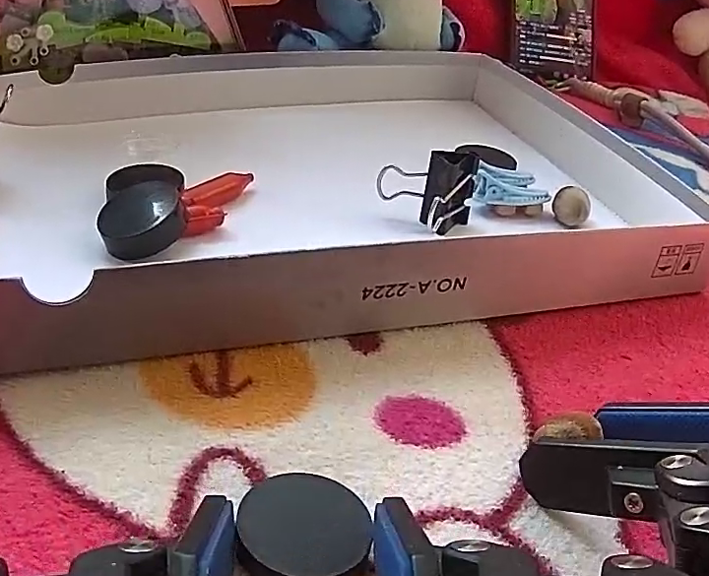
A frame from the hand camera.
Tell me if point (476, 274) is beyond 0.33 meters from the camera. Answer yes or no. no
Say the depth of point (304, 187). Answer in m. 0.32 meters
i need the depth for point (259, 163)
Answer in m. 0.34 meters
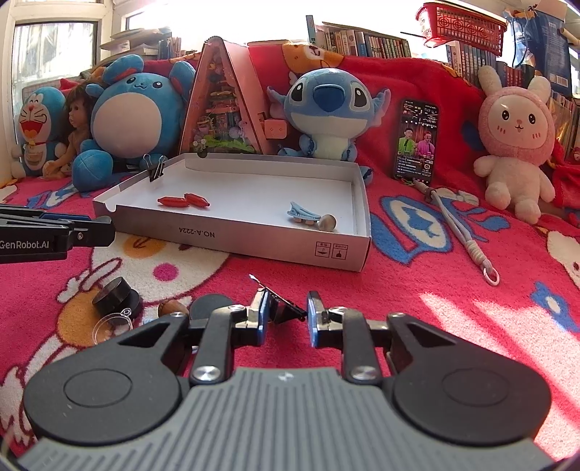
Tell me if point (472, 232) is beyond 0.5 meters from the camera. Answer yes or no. no
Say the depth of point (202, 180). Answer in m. 0.40 meters
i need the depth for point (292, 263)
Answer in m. 0.23 meters
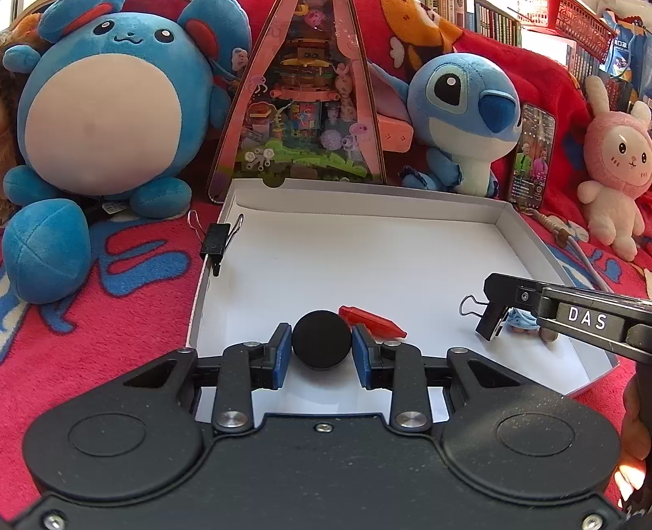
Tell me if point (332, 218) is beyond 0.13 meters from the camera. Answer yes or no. yes
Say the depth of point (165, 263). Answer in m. 0.21 meters
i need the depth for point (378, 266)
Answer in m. 0.24 meters
